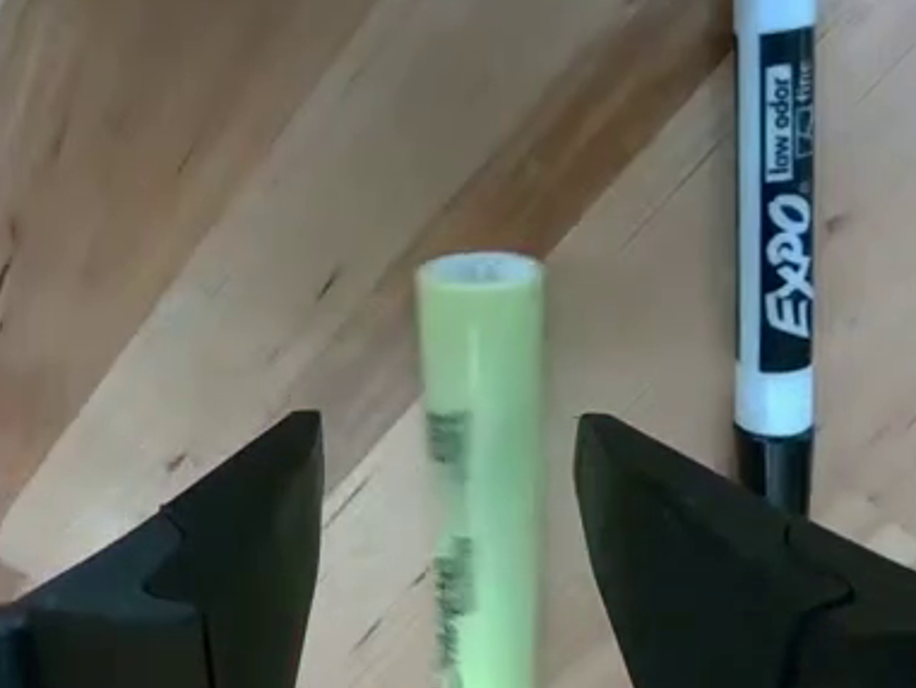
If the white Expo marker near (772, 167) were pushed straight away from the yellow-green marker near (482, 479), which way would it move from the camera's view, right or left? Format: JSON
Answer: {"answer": "right"}
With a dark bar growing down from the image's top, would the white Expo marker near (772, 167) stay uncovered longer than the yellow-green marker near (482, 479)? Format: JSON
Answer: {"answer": "no"}
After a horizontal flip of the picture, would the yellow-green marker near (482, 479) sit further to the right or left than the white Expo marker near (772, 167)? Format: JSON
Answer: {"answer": "right"}
